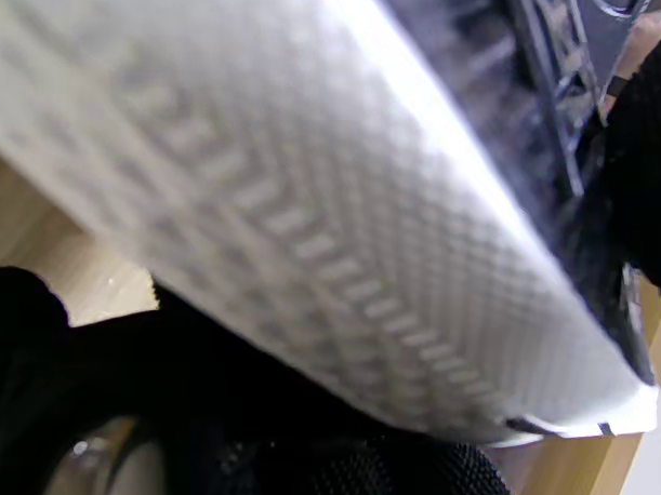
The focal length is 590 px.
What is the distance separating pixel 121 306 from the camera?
0.136 m

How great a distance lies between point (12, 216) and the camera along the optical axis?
0.096m

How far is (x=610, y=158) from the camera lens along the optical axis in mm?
78

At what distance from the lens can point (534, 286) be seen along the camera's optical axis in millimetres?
58

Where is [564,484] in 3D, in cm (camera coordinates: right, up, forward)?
(12.2, -12.4, 31.1)

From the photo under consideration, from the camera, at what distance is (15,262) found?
0.101m

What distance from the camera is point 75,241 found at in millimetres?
113

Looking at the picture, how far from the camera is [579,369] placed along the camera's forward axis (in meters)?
0.067

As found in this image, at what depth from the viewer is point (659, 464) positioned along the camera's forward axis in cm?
48.5

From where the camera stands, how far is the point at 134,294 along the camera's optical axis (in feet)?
0.459

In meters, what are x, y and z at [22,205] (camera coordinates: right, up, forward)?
(-0.052, 0.007, 0.097)

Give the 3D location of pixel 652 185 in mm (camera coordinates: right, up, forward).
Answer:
(39, 7, 73)

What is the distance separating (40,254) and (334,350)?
0.073 m
